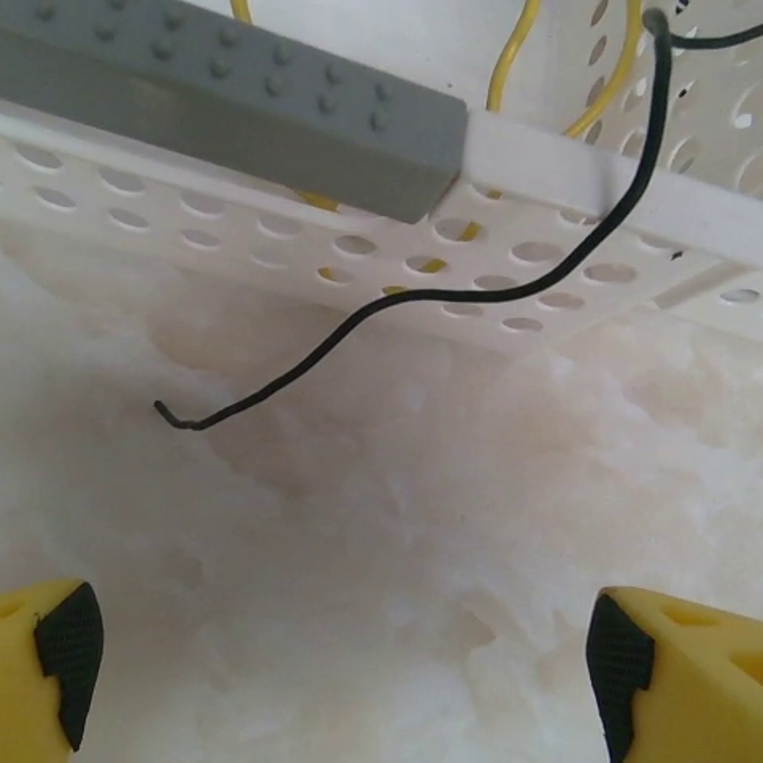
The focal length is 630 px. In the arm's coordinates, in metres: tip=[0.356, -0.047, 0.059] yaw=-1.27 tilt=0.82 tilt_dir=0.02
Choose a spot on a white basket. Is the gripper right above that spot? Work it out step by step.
White basket: at (61, 186)
Spot straight below the gripper: (283, 607)
Gap right in the image ≈ -0.052 m
Gap up in the image ≈ 0.074 m
Image right, in the arm's axes = (cos(yaw), sin(yaw)) = (cos(-1.27), sin(-1.27)) = (0.296, -0.955)
Image up, in the arm's axes = (-sin(yaw), cos(yaw)) = (0.955, 0.296)
Move = gap right × image right + gap up × image up = -0.052 × (0.296, -0.955) + 0.074 × (0.955, 0.296) = (0.055, 0.072) m
New position = tip + move = (0.356, -0.047) + (0.055, 0.072) = (0.411, 0.025) m
Length of the move = √(0.055² + 0.072²) = 0.091 m
Lined up (within 0.02 m)? 0.091 ≥ 0.02, so no
